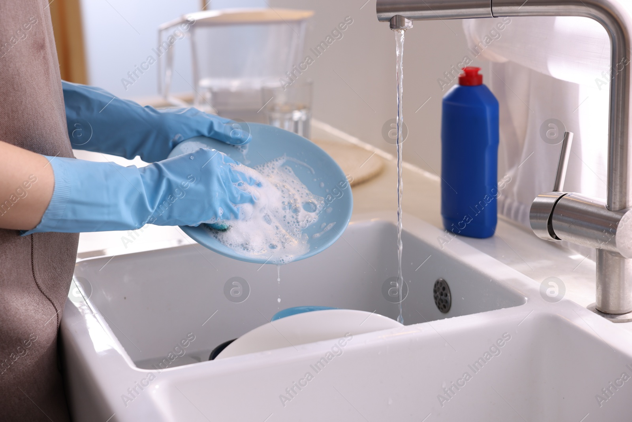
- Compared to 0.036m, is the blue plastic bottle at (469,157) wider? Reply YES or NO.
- YES
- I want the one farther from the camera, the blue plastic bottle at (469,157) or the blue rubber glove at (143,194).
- The blue plastic bottle.
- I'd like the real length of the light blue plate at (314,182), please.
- Somewhere around 0.24m.
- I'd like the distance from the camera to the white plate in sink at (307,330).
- Approximately 1.07m.
